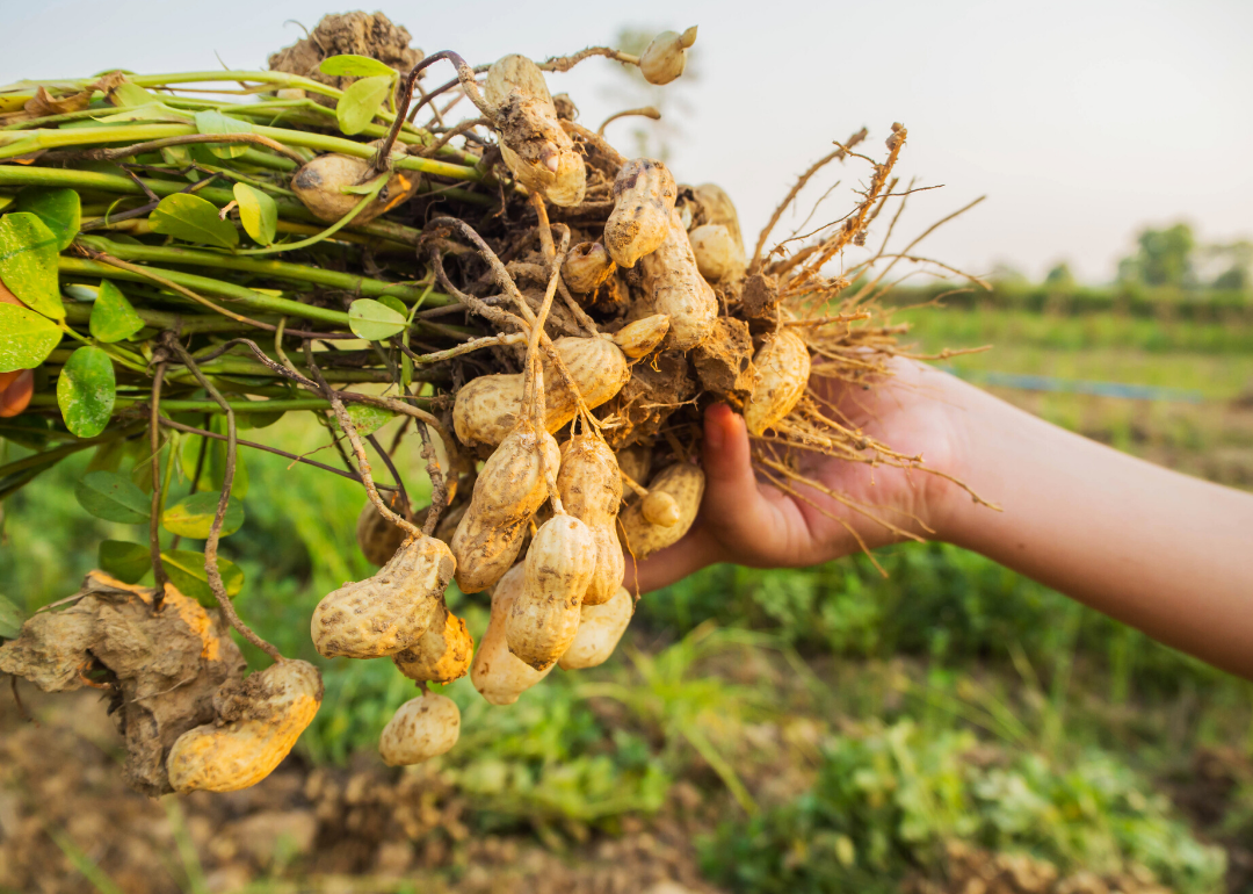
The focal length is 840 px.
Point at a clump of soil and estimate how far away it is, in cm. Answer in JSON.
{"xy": [347, 43], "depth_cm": 23.1}
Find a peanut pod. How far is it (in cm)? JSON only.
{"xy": [247, 730], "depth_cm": 18.9}
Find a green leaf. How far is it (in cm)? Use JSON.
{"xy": [87, 391], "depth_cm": 19.6}
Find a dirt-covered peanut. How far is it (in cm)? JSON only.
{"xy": [560, 404], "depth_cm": 19.3}
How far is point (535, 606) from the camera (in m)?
0.17
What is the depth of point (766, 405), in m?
0.23
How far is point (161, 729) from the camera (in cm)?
19.6
